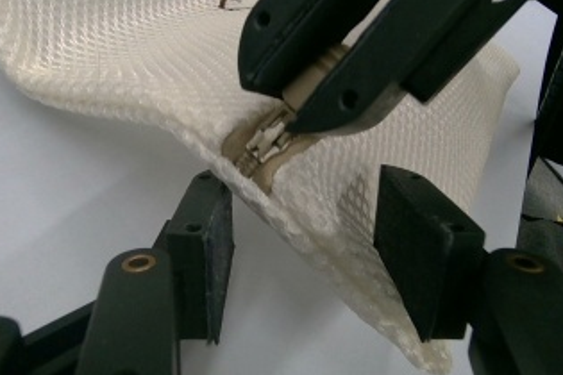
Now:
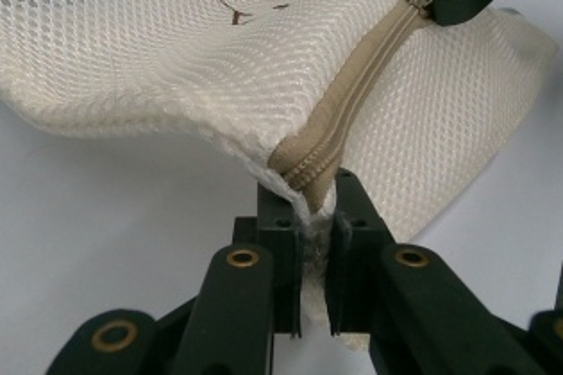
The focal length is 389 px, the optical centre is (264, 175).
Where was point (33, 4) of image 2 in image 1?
out of view
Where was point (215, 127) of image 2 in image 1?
moved
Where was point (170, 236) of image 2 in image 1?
[178, 190]
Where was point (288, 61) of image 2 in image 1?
hidden
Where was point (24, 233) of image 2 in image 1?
[27, 175]
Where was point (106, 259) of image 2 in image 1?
[114, 207]
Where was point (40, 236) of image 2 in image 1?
[44, 179]
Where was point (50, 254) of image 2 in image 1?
[56, 198]
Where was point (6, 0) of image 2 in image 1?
out of view
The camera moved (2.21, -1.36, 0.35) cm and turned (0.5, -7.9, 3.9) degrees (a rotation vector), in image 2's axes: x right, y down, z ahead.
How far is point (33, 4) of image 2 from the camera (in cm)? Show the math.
Same point in image 1: out of view, so can't triangulate
Estimated depth ≈ 13.7 cm
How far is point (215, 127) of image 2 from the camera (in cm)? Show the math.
Same point in image 1: it moved, so can't triangulate
Estimated depth ≈ 8.4 cm
